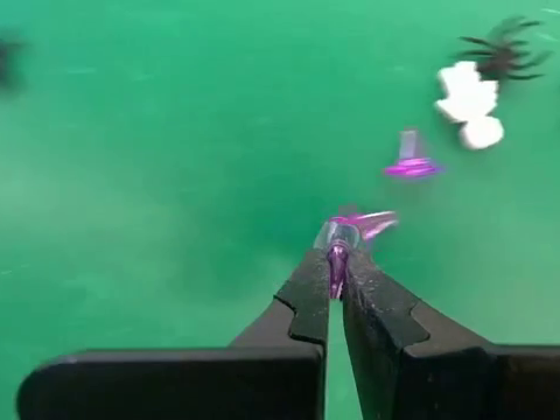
**Question:** How far from the camera would you say the surface at (114, 55) is? I need it in millimetres. Just the number.
**Answer:** 172

**Question:** 80 millimetres: is the surface at (219, 342) farther than that from the camera? Answer yes or no.
**Answer:** Yes

**Question:** Camera distance of the surface at (363, 121)? I need it in millimetres. Just the number.
**Answer:** 160

**Question:** What is the distance between the surface at (224, 55) and the surface at (452, 57), measured point to point? I need it in millimetres. Just the number.
**Answer:** 97

**Question:** What's the z-distance of the surface at (266, 194) from the camera? I need it in millimetres. Just the number.
**Answer:** 166

**Question:** In terms of distance from the camera, does the surface at (452, 57) exceed the surface at (33, 165)? Answer yes or no.
**Answer:** No

**Question:** How far does the surface at (224, 55) lie from the point of view of this shot? I need it in millimetres. Just the number.
**Answer:** 166

